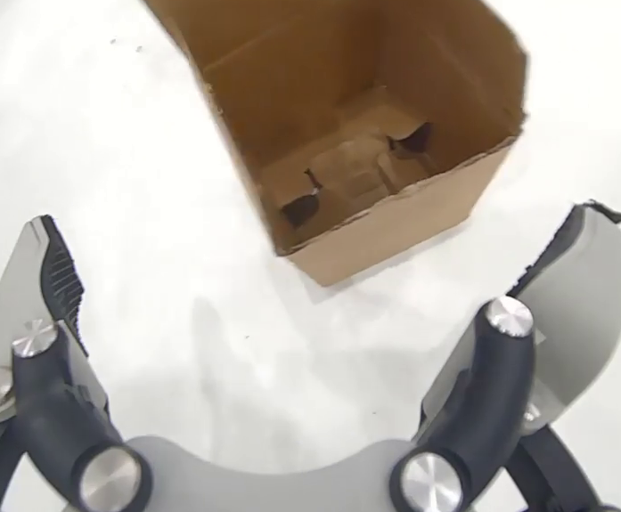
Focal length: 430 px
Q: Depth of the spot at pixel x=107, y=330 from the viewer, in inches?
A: 9.1 inches
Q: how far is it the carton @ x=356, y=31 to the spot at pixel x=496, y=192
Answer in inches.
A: 3.9 inches
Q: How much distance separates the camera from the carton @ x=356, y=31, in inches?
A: 6.5 inches
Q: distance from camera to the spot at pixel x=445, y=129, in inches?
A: 7.0 inches
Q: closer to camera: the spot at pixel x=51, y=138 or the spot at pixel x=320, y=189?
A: the spot at pixel x=320, y=189
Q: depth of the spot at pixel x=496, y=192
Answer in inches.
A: 7.9 inches
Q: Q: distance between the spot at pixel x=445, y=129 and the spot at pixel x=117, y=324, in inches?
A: 7.6 inches
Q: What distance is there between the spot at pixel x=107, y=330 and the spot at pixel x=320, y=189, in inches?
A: 5.4 inches
